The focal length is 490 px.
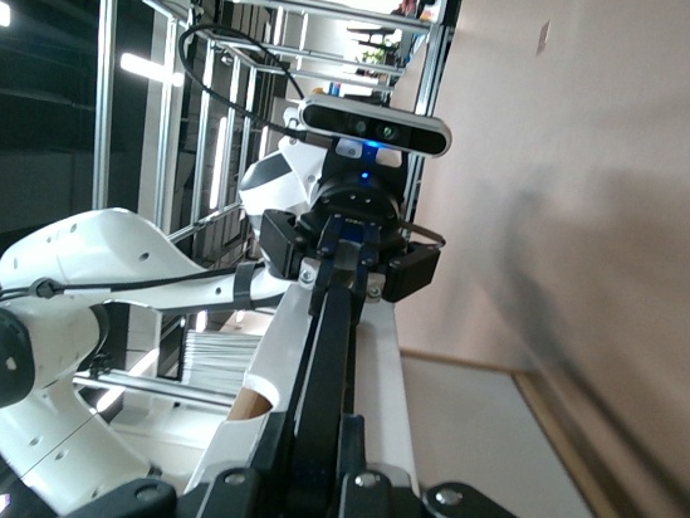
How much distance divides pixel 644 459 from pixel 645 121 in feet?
0.62

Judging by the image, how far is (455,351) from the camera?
60.8cm

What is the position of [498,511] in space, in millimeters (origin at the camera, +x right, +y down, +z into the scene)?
(33, 55, 104)

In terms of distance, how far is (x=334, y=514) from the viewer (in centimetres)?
12.9

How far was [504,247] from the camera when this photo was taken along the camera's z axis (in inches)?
19.75

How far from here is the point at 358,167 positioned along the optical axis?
13.04 inches

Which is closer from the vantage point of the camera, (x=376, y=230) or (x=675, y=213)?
(x=675, y=213)

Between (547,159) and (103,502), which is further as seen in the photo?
(547,159)

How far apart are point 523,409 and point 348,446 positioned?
0.840 ft

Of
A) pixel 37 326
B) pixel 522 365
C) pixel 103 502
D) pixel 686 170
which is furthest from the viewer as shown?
pixel 37 326

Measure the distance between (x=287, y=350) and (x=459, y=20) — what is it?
106.0 centimetres

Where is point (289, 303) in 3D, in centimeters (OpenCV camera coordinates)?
(-3.2, 2.6, 28.0)

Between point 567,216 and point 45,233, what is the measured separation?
505mm

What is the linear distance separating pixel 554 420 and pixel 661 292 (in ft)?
0.42

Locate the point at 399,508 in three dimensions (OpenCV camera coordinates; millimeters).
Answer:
(13, 59, 113)

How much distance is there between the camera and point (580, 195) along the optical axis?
35.3cm

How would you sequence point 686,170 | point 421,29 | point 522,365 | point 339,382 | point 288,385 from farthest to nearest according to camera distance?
point 421,29
point 522,365
point 686,170
point 288,385
point 339,382

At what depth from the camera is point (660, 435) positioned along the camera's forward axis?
0.23 metres

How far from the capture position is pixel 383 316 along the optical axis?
28.2cm

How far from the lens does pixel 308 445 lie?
5.72 inches

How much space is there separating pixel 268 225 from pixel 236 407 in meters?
0.15

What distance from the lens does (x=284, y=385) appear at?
20.1 centimetres
